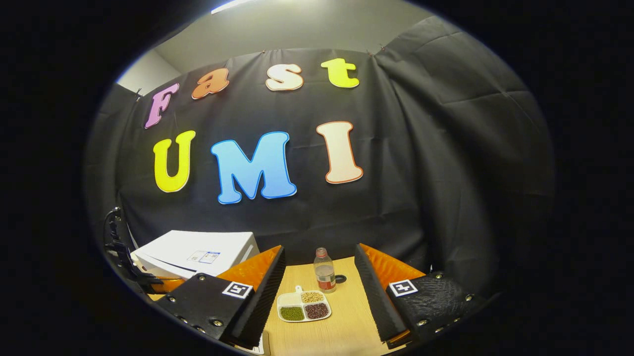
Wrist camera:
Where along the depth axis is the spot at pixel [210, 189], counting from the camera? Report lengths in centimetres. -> 59.2 centimetres
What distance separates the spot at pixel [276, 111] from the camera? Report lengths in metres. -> 0.644 metres
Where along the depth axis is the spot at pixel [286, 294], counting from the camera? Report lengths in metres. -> 0.389 metres
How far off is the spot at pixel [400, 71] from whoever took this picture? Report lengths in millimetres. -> 585 millimetres
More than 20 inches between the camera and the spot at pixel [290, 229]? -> yes
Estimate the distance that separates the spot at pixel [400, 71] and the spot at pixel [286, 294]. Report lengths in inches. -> 50.0 inches
